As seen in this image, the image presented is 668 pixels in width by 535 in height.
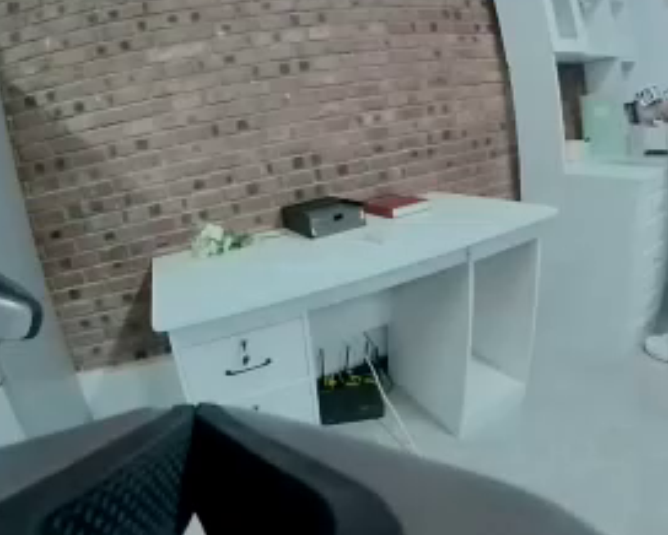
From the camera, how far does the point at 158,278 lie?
969mm

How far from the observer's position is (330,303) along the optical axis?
33.46 inches

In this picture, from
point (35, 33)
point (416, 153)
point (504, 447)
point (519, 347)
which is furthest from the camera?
point (416, 153)

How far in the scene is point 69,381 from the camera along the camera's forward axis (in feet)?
3.426

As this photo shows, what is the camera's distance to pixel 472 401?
1388mm

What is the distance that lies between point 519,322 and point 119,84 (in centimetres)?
162.5

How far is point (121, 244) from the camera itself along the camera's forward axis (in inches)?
44.52

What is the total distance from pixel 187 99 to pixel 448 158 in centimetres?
114.3

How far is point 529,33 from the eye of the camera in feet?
4.848

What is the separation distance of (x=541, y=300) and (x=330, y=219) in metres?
1.187

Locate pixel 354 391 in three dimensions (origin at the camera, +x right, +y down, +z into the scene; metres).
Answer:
(0.096, 0.493, 1.515)

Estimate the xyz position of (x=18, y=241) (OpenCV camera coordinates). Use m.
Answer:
(-0.878, -0.057, 0.797)

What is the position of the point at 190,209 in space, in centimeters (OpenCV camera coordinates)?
(-49.2, -20.0, 121.6)

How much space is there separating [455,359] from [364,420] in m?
0.435

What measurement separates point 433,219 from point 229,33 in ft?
3.081

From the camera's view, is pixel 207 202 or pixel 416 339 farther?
pixel 416 339

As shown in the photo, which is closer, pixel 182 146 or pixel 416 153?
pixel 182 146

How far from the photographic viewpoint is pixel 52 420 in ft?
2.652

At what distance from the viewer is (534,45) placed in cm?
148.7

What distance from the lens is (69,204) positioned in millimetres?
1014

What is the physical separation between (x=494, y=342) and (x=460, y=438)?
392 millimetres

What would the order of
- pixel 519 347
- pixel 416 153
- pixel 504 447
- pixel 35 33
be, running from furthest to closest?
pixel 416 153, pixel 519 347, pixel 504 447, pixel 35 33

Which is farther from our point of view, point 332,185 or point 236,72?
point 332,185
